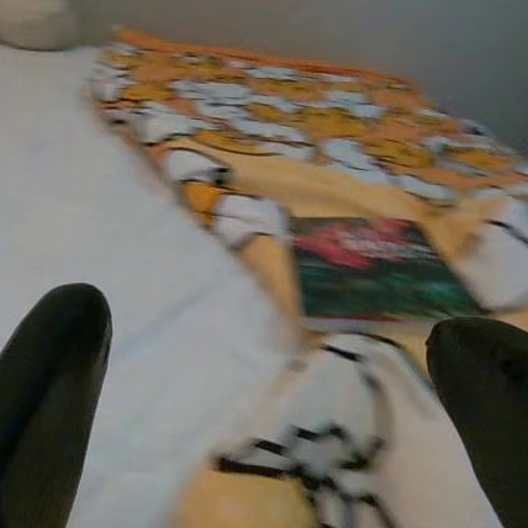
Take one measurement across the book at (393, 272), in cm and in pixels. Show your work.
Physical size ≈ 13.7 cm
Edge pixels: (295, 272), (455, 272)
Apparent size = 455 - 295 = 160 px
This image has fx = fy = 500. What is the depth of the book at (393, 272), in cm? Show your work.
Distance from the camera = focal length · physical size / apparent size = 500 · 13.7 / 160 = 42.8 cm
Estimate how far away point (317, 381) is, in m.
0.320
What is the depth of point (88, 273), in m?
0.418
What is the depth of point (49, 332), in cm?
8.2
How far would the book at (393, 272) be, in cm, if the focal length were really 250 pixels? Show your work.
Distance from the camera = focal length · physical size / apparent size = 250 · 13.7 / 160 = 21.4 cm
